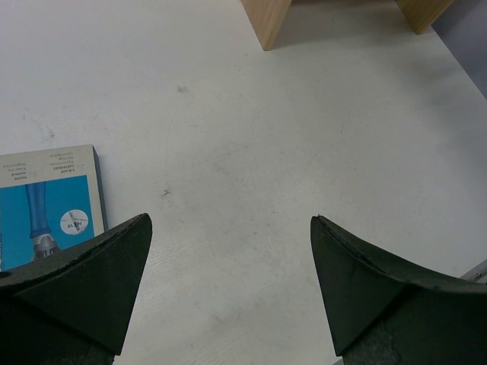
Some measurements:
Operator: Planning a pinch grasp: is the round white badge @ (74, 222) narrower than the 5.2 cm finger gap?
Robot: Yes.
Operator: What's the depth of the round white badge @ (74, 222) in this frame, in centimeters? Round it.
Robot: 33 cm.
